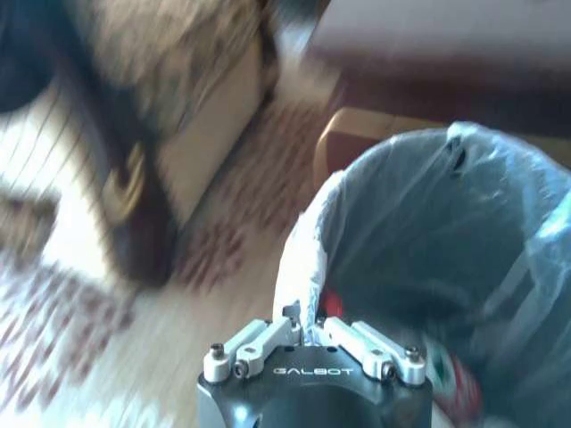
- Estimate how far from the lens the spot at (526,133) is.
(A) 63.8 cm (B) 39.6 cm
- (B) 39.6 cm
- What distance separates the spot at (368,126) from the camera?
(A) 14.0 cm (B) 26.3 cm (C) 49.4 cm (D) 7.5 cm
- (C) 49.4 cm
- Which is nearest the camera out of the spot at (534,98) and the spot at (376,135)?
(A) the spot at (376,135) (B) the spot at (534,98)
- (B) the spot at (534,98)
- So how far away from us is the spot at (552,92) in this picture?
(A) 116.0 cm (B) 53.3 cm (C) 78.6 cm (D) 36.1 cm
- (D) 36.1 cm
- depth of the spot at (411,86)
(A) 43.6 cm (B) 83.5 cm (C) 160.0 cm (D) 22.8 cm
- (A) 43.6 cm
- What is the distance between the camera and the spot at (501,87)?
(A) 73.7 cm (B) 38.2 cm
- (B) 38.2 cm
